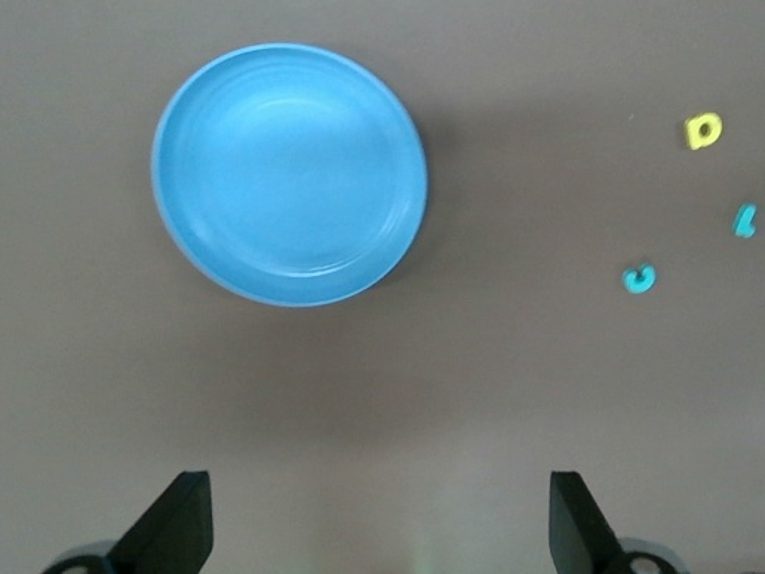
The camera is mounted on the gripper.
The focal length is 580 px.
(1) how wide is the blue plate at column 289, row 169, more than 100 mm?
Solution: yes
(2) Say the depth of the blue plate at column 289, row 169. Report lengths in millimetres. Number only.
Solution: 435
